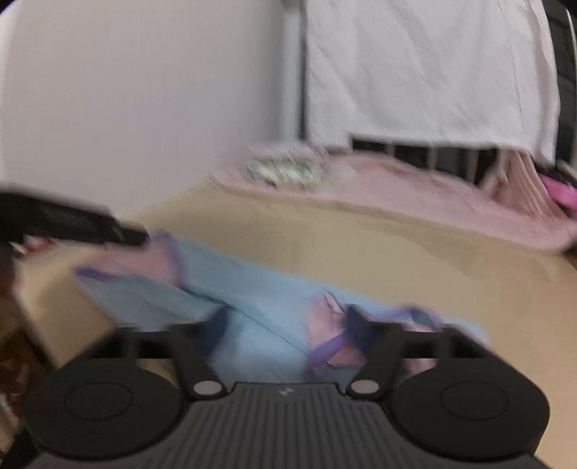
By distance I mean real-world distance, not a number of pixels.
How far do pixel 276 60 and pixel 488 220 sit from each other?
32.68 inches

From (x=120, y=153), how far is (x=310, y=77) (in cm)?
54.5

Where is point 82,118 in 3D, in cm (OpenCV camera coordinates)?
(-34.2, -21.0, 31.1)

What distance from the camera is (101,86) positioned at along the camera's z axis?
0.321 metres

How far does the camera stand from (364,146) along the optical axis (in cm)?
74.5

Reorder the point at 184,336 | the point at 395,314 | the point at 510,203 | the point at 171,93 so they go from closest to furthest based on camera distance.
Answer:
the point at 184,336
the point at 395,314
the point at 171,93
the point at 510,203

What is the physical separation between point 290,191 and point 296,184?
0.066ft

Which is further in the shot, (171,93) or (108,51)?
(171,93)

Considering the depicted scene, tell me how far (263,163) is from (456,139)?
1.642 feet

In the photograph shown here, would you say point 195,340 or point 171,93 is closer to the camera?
point 195,340

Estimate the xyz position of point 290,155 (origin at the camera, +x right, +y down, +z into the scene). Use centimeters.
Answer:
(0.6, -19.3, 55.4)

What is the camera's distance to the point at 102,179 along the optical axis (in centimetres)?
38.6

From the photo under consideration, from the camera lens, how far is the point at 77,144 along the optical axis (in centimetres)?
32.0

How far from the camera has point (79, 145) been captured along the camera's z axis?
0.324m

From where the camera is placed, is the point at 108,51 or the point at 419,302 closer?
the point at 419,302

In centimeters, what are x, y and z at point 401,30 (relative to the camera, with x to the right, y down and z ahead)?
(31.3, -59.3, 51.7)

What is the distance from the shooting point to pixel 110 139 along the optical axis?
0.379 metres

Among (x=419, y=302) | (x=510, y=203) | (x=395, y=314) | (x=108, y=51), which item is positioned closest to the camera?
(x=395, y=314)

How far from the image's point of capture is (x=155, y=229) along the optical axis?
42.2 centimetres

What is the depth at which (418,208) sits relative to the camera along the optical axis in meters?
0.505

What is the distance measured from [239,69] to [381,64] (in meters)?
0.399

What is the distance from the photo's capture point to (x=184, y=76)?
48.5 centimetres

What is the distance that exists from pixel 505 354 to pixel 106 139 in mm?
631
